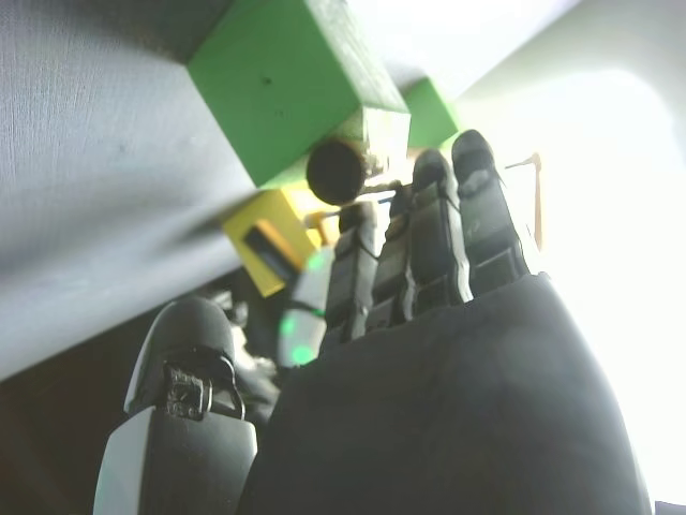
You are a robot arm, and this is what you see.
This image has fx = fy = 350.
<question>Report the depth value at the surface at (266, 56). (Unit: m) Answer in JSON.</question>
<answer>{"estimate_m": 0.132}</answer>
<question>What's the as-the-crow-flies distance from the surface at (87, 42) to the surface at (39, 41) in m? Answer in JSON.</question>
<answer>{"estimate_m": 0.014}</answer>
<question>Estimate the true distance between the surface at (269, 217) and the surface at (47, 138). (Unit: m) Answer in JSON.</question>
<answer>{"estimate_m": 0.275}</answer>
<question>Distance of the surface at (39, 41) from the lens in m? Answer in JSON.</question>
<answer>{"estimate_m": 0.103}</answer>
